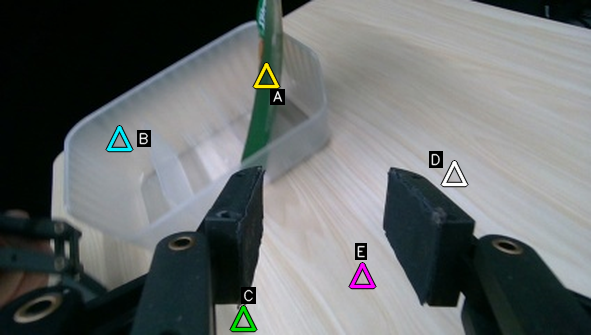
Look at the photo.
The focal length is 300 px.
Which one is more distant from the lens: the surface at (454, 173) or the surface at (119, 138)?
The surface at (119, 138).
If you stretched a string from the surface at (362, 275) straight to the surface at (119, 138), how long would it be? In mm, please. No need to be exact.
289 mm.
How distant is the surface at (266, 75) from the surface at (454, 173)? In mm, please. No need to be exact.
175 mm.
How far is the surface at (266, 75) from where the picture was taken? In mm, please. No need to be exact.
222 mm.
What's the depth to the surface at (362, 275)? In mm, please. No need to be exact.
228 mm.
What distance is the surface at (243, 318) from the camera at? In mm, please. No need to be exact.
236 mm.
